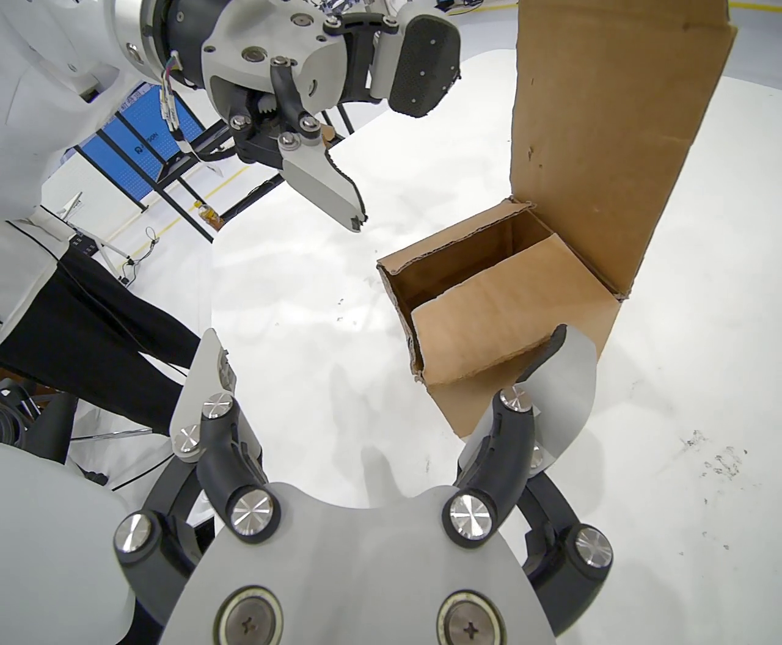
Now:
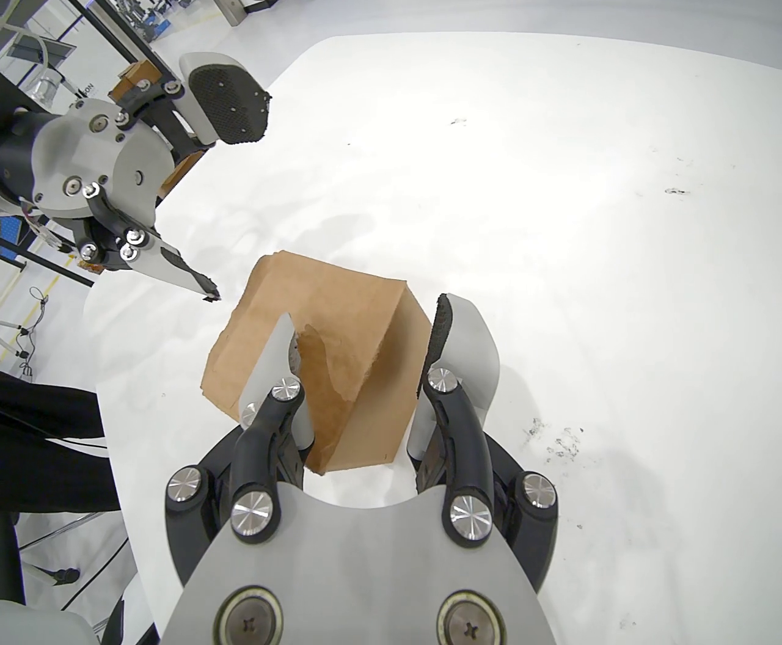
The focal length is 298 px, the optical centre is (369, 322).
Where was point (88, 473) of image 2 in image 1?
[160, 391]
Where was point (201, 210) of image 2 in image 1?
hidden
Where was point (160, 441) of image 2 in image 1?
[274, 359]
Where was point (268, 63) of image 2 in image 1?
hidden
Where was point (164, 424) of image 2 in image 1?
[280, 346]
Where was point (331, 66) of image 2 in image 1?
[494, 77]
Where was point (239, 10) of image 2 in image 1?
hidden
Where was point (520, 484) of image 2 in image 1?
on the gripper
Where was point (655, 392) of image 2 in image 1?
out of view
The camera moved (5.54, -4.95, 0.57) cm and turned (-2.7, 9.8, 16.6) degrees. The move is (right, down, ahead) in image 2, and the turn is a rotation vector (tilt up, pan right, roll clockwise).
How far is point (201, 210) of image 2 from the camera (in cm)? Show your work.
In image 1: hidden, so can't triangulate
Depth ~ 39.2 cm
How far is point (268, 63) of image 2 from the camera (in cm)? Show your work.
In image 1: hidden, so can't triangulate
Depth ~ 228.0 cm
